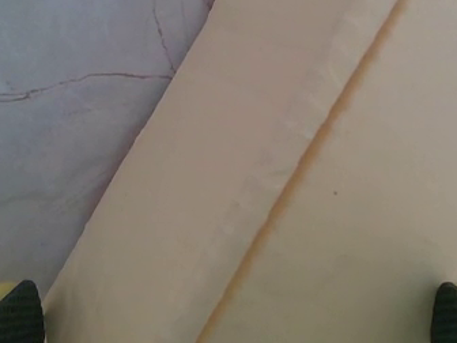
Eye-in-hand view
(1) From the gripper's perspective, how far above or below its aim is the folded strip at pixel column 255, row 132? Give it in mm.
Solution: 38 millimetres up.
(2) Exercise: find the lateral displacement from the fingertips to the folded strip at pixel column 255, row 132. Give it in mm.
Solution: About 2 millimetres right.
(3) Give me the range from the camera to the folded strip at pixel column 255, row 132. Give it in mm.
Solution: Close to 72 millimetres.
